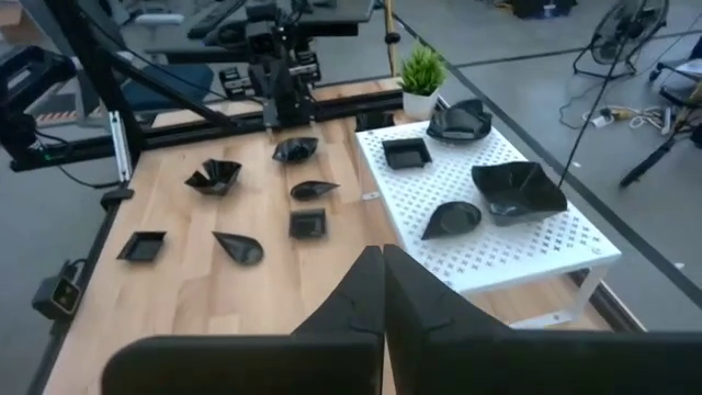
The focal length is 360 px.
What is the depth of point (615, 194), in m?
1.919
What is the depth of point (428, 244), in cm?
40.1
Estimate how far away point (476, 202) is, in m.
0.440
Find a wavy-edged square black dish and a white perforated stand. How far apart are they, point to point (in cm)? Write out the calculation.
Wavy-edged square black dish: pixel (524, 198), depth ~ 40.9 cm
White perforated stand: pixel (488, 259), depth ~ 38.0 cm
Offset in the image plane ~ 8.5 cm
Depth offset = 40.9 - 38.0 = 2.9 cm
Distance = sqrt(offset in the image plane**2 + depth offset**2) = sqrt(8.5**2 + 2.9**2) = 9.0 cm
